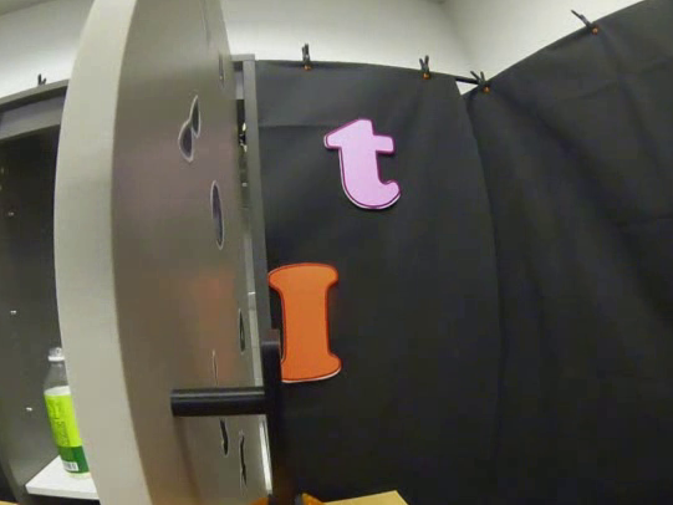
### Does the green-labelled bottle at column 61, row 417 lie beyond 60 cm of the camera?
no

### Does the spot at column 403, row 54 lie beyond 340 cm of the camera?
no

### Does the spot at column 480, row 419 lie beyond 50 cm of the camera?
yes

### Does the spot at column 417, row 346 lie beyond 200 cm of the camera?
no

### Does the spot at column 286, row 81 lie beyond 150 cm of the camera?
no

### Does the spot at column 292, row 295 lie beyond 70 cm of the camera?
yes

